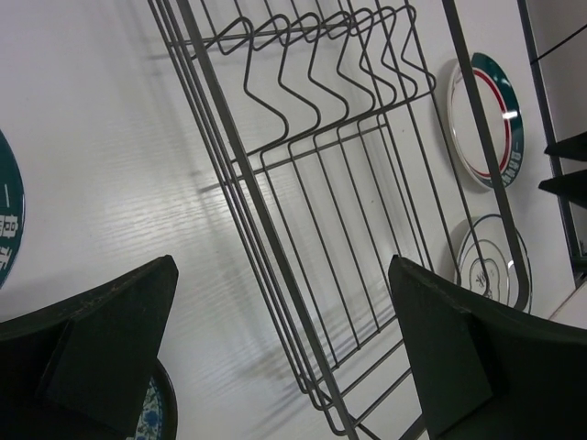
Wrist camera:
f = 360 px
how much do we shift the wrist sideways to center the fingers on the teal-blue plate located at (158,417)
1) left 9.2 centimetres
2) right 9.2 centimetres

1

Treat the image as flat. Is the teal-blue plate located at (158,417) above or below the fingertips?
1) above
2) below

2

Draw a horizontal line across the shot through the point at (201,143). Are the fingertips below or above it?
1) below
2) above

1

